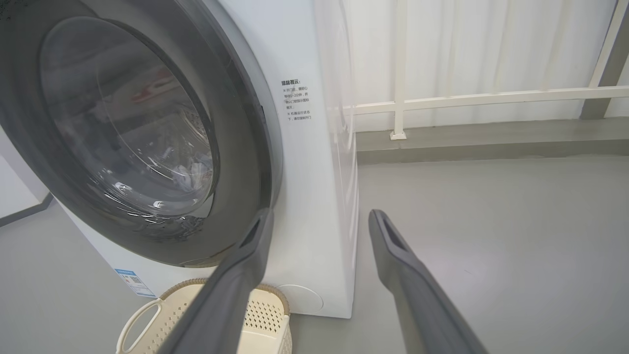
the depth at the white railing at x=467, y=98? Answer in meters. 1.071
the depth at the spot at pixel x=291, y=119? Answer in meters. 0.299
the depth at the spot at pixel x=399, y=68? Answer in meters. 1.066
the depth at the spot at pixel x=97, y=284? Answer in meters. 0.763
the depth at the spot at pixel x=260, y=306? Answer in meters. 0.516
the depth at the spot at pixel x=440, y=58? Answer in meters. 1.037
